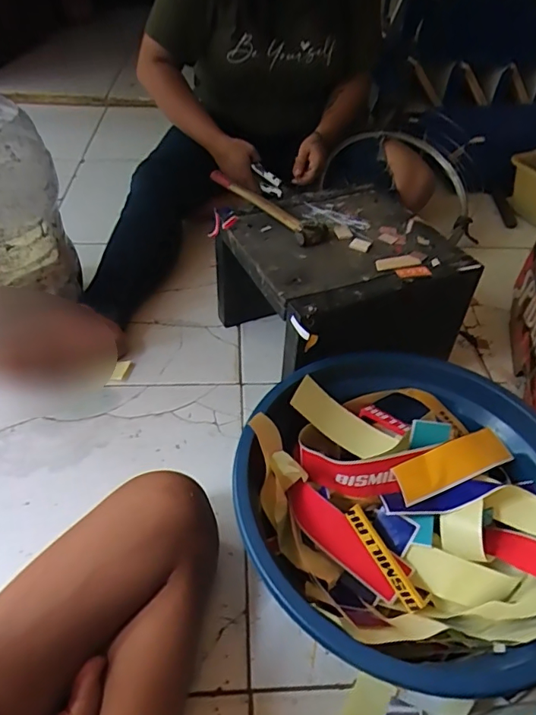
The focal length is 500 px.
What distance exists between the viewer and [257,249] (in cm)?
68.7

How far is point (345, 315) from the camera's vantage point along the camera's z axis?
59.6 centimetres

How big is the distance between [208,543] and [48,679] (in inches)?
6.59

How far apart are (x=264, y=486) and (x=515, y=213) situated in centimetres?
97.9

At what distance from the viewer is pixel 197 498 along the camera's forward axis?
0.506 metres

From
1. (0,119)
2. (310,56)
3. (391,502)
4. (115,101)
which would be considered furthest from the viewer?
(115,101)

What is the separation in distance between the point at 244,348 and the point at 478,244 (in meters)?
0.609

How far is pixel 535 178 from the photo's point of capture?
1.098 meters

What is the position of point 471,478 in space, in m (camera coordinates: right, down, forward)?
(0.221, 0.131, 0.546)

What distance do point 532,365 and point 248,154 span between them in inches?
24.11

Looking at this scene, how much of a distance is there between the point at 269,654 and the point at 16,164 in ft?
2.216

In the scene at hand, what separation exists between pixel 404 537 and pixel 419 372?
0.641 feet

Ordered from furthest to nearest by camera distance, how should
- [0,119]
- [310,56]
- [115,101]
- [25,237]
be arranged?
[115,101], [310,56], [0,119], [25,237]

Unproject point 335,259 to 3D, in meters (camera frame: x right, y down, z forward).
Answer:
(0.088, -0.128, 0.656)

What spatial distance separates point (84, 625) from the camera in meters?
0.432

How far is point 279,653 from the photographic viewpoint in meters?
0.512

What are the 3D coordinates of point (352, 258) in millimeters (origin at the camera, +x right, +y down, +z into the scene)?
(111, -130, 663)

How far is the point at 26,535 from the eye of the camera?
0.591m

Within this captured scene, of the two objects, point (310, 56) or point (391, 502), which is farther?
point (310, 56)

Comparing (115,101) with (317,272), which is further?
(115,101)

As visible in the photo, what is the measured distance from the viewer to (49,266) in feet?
2.441

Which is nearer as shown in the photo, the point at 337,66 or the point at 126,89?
the point at 337,66

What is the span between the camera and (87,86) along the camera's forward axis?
5.380 feet
